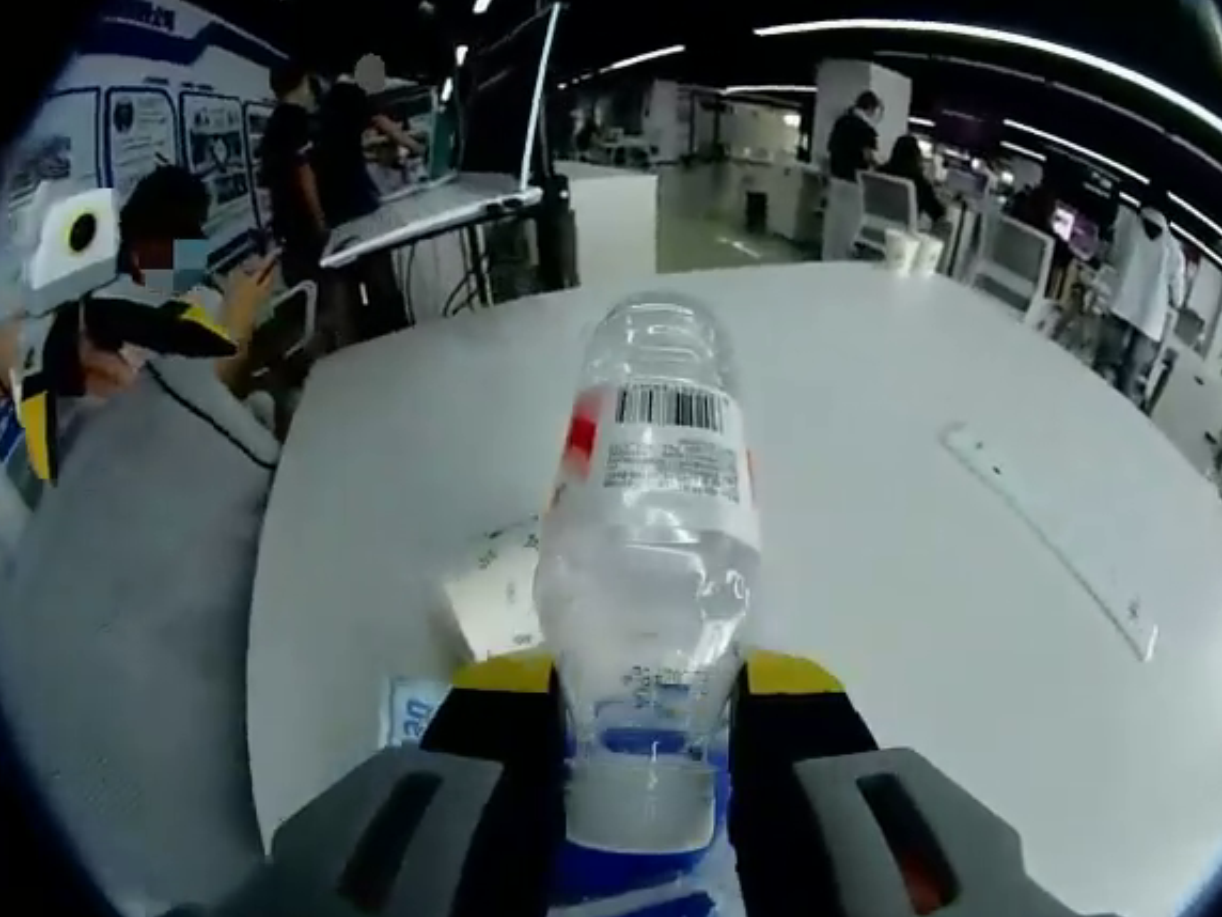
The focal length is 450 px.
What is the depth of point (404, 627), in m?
0.218
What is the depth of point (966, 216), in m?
2.351
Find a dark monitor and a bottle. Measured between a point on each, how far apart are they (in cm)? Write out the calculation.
Dark monitor: pixel (488, 150), depth ≈ 50.3 cm
Bottle: pixel (650, 550), depth ≈ 9.0 cm
Difference across the image ≈ 49.7 cm
Depth difference = 50.3 - 9.0 = 41.3 cm
Distance = sqrt(difference across the image^2 + depth difference^2) = sqrt(49.7^2 + 41.3^2) = 64.6 cm
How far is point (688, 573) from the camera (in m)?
0.088
